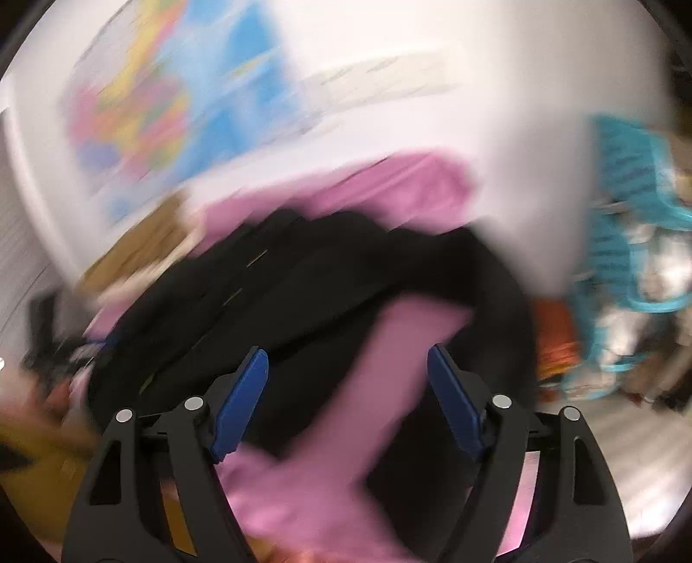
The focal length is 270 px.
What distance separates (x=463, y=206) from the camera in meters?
0.494

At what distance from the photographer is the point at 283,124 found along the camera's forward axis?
0.440m

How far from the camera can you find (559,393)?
0.544m

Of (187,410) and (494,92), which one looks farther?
(494,92)

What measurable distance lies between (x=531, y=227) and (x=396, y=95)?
415mm

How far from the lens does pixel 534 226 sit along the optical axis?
1.630ft

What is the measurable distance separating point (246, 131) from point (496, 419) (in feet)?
1.899

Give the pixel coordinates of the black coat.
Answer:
(302, 277)

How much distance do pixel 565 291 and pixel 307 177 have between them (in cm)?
77.8

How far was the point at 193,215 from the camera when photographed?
58.0 cm

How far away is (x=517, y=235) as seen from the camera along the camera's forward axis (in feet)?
1.724

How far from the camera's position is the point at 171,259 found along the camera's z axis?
48.0 cm

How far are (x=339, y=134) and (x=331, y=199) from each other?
13.2cm

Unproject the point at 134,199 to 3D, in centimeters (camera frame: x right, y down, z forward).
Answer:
(-62.9, -25.6, 57.9)

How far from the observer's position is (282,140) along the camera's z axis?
463 mm

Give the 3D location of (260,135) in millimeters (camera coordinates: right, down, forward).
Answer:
(-170, -301, 457)

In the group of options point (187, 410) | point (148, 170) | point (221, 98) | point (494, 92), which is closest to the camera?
point (187, 410)

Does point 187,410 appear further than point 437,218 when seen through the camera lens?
No
